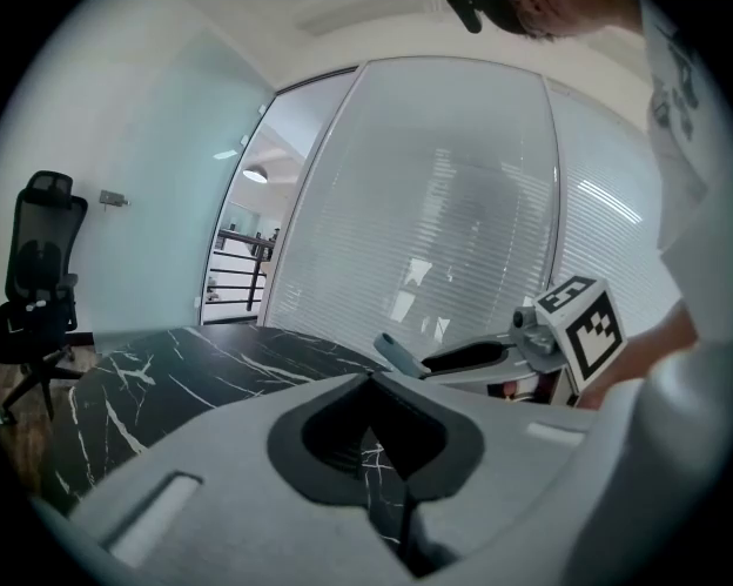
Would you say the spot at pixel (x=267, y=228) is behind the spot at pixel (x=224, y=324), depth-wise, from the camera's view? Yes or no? Yes
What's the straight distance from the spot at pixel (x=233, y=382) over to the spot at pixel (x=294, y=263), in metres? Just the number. 0.606
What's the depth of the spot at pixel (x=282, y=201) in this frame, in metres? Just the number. 2.848
